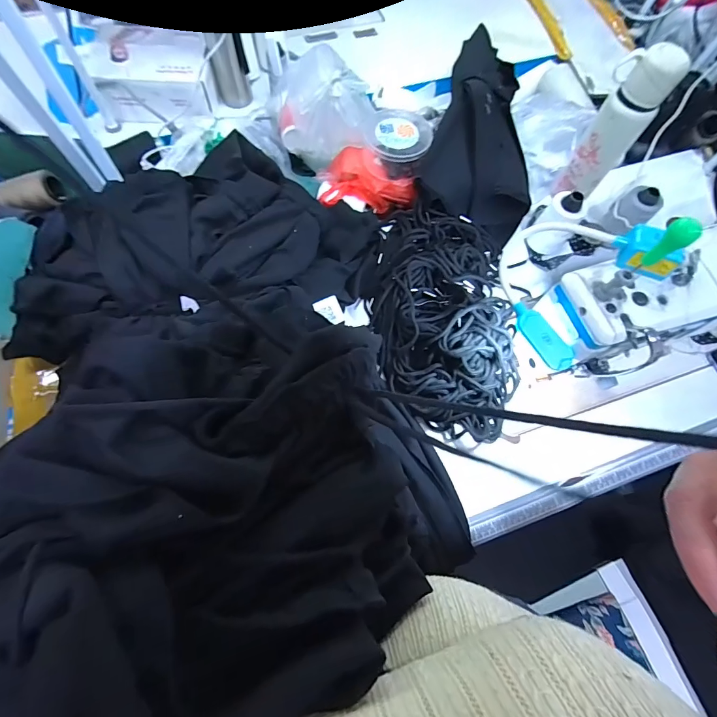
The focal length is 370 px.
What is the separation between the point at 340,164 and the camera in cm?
67.6

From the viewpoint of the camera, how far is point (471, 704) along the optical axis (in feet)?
0.635

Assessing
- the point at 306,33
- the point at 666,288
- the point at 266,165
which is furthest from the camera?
the point at 306,33

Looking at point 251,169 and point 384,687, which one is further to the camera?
point 251,169

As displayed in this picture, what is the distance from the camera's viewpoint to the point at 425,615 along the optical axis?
29.5 cm

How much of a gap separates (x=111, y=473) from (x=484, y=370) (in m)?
0.454

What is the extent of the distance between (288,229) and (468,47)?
1.878 ft

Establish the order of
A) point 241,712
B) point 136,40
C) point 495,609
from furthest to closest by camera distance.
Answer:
point 136,40 → point 495,609 → point 241,712

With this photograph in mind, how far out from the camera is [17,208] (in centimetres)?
66.4

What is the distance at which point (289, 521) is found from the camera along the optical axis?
244 millimetres

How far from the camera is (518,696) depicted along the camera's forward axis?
0.190m

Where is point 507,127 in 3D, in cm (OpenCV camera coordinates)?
(25.9, -40.3, 64.9)

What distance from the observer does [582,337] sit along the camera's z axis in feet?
1.318

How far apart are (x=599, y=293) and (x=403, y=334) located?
0.843 feet

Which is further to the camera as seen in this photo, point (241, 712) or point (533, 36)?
point (533, 36)

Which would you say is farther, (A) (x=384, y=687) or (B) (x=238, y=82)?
(B) (x=238, y=82)

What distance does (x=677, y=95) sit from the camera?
26.40 inches

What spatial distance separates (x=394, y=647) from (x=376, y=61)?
1081 millimetres

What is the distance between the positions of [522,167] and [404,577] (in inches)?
25.82

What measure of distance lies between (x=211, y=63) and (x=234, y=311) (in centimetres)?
60.0

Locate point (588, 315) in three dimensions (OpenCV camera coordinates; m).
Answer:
(0.239, -0.044, 0.388)

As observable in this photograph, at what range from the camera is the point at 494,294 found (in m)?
0.656

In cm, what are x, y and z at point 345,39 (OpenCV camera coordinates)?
(-3.0, -73.9, 86.4)
